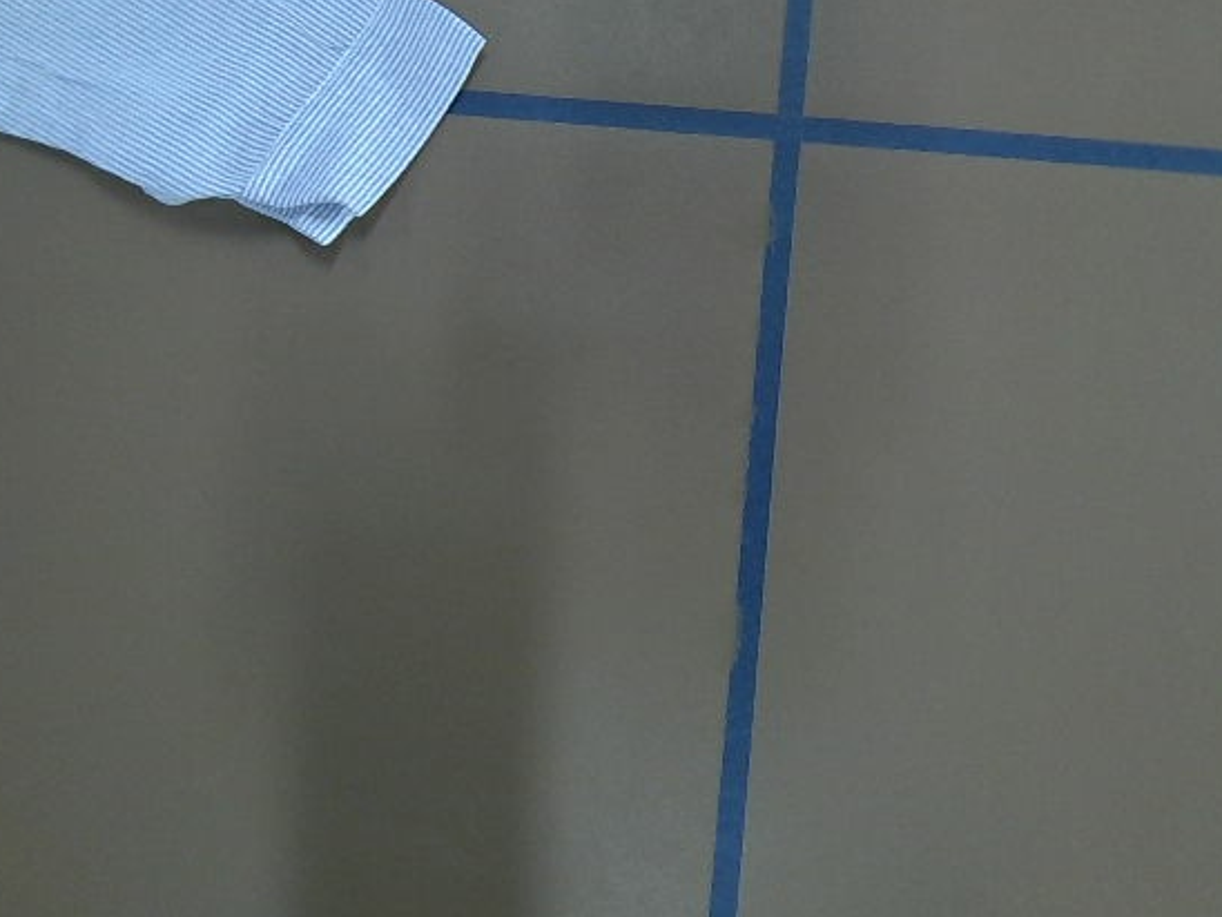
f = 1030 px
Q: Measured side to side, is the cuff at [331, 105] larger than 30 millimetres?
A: Yes.
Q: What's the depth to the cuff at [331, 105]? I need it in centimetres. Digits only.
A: 39
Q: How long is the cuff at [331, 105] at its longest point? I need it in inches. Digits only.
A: 4
